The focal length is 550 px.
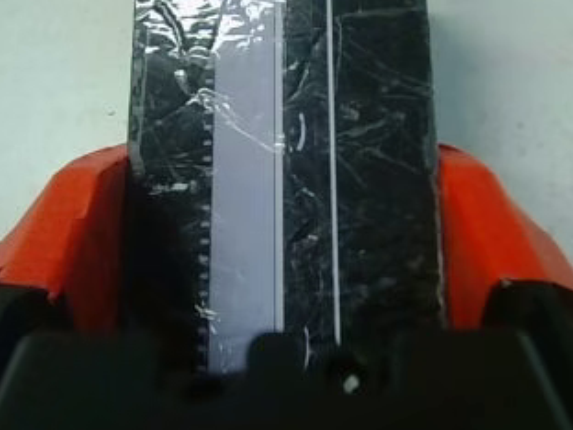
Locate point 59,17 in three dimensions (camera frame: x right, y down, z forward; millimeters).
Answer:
(-78, -68, 188)

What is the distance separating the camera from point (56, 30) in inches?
7.35

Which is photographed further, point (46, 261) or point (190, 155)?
point (190, 155)

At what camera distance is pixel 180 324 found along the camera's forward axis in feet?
0.35

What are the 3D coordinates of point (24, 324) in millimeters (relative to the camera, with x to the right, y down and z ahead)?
(-37, 15, 77)

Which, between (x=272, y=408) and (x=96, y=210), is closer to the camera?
(x=272, y=408)

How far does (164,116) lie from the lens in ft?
0.38

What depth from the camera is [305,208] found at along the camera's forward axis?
10.7 centimetres

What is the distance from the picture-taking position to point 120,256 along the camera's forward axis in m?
0.11

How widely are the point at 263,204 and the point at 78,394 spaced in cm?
5.9

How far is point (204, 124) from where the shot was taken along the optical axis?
0.11 m

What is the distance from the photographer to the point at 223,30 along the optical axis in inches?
4.63

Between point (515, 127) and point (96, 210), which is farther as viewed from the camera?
point (515, 127)

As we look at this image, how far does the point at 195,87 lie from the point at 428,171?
0.05 m

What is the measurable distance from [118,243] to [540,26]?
13.1cm

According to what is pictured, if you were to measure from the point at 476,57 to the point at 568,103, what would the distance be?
2.8cm

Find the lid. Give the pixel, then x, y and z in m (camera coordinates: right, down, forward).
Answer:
[281, 45], at (-0.001, -0.035, 0.115)

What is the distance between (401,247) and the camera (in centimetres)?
10.2
